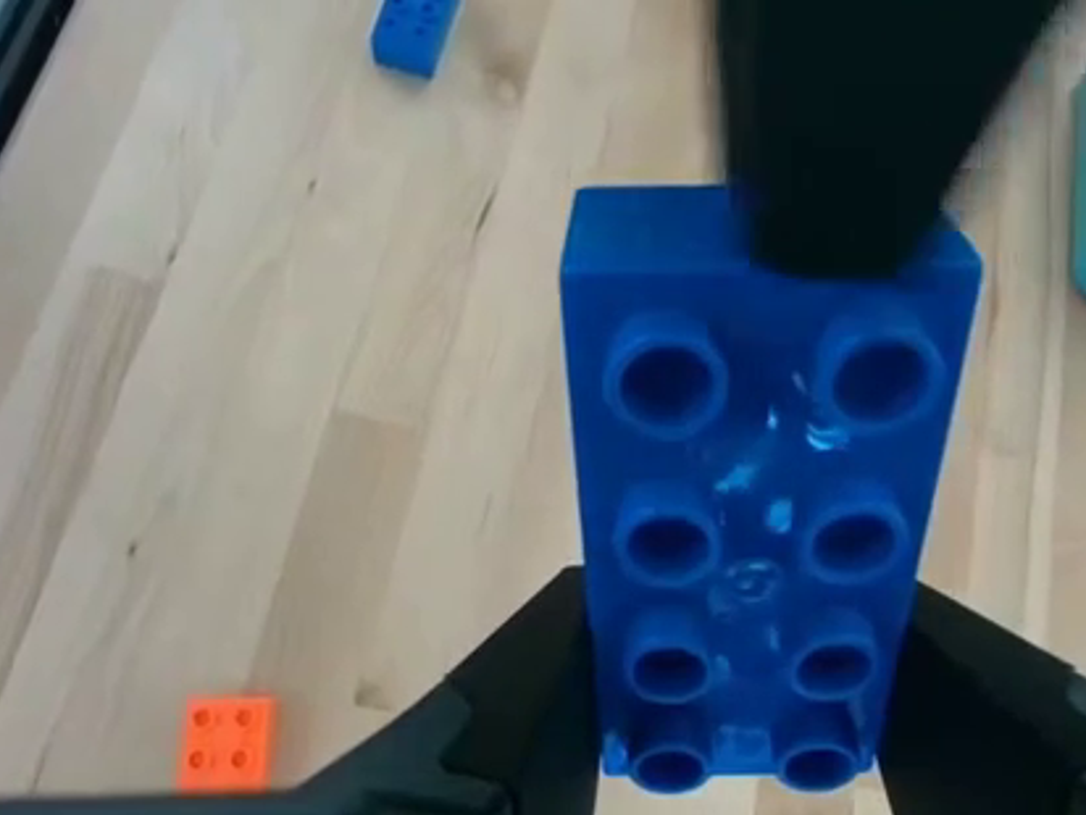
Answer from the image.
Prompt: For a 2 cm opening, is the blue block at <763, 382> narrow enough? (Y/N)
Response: N

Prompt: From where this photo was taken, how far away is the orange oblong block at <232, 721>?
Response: 34.8 cm

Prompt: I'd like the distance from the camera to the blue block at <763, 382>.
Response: 6.9 cm

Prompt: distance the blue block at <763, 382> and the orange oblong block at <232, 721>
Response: 34.6 cm

